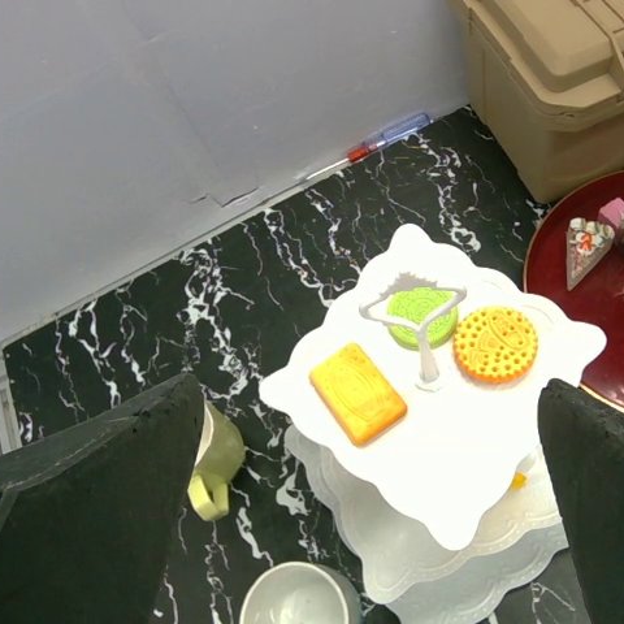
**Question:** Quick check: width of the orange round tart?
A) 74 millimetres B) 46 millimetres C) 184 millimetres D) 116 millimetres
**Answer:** B

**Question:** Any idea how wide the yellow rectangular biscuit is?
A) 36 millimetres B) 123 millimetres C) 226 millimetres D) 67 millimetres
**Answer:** A

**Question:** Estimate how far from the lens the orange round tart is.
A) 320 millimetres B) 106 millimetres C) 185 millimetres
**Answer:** A

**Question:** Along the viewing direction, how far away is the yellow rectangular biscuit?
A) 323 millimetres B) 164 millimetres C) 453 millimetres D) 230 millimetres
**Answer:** A

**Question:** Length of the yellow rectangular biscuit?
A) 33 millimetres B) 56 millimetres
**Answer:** B

